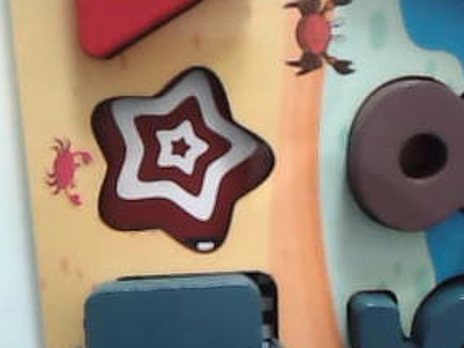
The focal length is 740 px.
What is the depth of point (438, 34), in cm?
13.6
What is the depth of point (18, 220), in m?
0.143
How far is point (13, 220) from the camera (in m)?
0.143
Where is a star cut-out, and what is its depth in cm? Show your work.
Location: (185, 194)
Endpoints: (99, 197), (259, 138)
Apparent size = √((259 - 99)² + (197 - 138)²) = 171 px
Actual size ≈ 3.3 cm
Distance = focal length × actual size / apparent size = 740 × 3.3 / 171 = 14.3 cm
